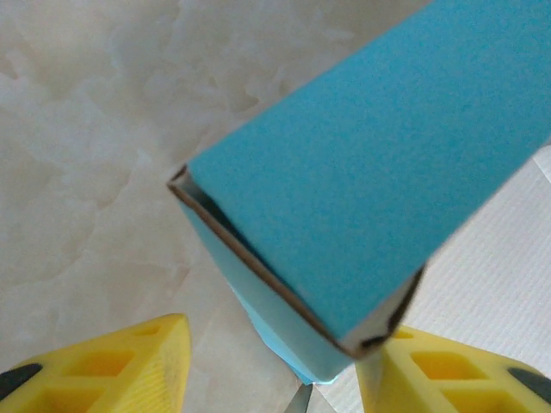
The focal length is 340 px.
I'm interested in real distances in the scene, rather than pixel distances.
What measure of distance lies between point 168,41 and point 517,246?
220mm

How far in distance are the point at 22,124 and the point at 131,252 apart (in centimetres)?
6.8

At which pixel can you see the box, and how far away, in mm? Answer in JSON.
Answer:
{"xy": [370, 172], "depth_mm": 53}

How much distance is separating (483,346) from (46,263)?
216 millimetres

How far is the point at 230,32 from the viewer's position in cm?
16.6

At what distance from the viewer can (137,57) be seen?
0.152m

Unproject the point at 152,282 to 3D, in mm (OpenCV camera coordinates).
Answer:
(-49, 31, 142)

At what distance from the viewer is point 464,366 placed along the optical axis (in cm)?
6.8

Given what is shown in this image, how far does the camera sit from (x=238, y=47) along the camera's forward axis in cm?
16.6

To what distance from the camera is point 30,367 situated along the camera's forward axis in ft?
0.208

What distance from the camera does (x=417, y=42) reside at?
6.1 centimetres

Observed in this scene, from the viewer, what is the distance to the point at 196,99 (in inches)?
6.19

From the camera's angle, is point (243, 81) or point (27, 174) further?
point (243, 81)

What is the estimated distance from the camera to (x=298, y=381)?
6.02 inches

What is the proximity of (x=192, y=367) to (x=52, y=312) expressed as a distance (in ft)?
0.195

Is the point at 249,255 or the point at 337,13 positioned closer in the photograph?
the point at 249,255

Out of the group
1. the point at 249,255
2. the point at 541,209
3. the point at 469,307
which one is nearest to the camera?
the point at 249,255

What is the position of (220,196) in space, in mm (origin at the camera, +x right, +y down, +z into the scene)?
(-7, -2, 51)
